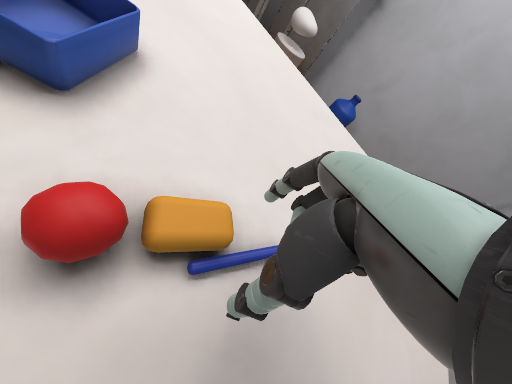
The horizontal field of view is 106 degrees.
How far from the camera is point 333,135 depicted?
1.764 feet

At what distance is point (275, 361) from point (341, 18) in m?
2.78

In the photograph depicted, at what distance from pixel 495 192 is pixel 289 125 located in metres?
2.88

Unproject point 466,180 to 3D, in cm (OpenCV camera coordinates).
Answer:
(230.3, -12.6, 209.6)

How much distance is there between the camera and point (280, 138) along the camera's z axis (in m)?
0.39

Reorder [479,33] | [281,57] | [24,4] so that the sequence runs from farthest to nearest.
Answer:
[479,33] → [281,57] → [24,4]

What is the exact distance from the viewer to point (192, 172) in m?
0.24

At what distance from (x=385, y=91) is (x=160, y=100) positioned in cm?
279.7

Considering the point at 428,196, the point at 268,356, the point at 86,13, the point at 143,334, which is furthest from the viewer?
the point at 86,13

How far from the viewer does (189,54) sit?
360 millimetres

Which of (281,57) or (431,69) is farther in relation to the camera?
(431,69)

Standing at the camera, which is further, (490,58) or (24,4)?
(490,58)

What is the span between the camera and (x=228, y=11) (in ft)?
1.85

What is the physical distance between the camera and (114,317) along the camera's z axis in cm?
14.7

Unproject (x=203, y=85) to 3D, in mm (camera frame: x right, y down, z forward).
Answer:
(-93, -188, 338)

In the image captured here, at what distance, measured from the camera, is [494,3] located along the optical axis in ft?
5.26

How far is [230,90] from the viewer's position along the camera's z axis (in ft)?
1.23

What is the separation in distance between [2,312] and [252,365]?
189 millimetres

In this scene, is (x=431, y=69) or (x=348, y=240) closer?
(x=348, y=240)

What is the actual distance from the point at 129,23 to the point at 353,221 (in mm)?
345

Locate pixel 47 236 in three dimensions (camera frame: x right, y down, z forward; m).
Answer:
(-0.125, 0.027, 0.114)

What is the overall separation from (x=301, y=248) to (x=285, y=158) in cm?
30.1

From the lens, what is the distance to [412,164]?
92.37 inches
